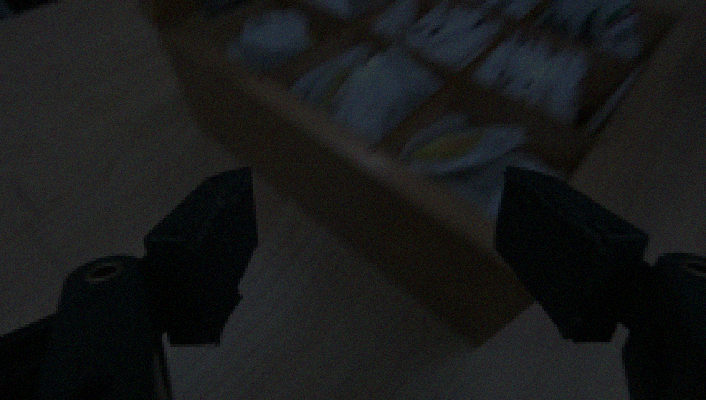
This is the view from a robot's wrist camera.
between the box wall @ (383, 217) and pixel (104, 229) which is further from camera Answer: pixel (104, 229)
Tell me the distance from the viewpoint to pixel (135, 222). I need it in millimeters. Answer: approximately 211 mm
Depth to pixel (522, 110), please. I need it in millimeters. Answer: approximately 168 mm
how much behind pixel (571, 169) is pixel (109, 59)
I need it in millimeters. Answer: approximately 140 mm
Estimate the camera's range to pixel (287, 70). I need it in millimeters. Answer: approximately 182 mm
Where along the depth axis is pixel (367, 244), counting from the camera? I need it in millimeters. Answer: approximately 184 mm
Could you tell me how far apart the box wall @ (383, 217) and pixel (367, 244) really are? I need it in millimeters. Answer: approximately 32 mm
